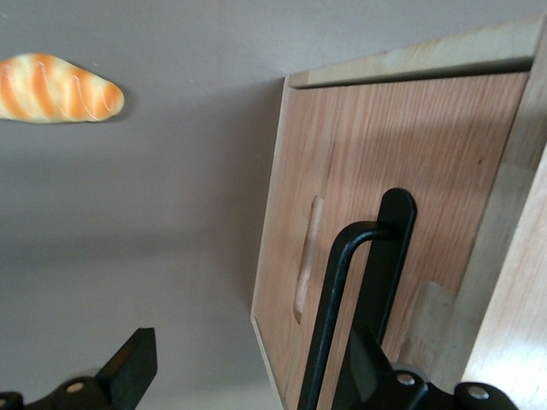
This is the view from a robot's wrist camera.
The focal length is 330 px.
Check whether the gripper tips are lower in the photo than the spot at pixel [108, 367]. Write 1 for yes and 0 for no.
0.
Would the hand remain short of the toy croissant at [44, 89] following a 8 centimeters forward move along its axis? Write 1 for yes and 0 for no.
1
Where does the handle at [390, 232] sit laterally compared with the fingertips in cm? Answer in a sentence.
The left/right gap between the gripper fingers and the handle at [390, 232] measures 7.3 centimeters right.
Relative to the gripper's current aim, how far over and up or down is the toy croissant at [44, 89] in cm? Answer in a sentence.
The gripper is lined up with the toy croissant at [44, 89] once it moves 20.3 centimeters left and 13.9 centimeters up.
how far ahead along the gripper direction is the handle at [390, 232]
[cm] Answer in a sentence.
The forward distance from the fingertips along the approach axis to the handle at [390, 232] is 2.0 centimeters.
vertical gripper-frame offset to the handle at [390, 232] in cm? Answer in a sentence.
In the gripper's frame, the handle at [390, 232] sits relative to its pointing line, up or down, at 3.7 centimeters up.
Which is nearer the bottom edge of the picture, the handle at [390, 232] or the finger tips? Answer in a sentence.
The finger tips are closer to the bottom edge than the handle at [390, 232].
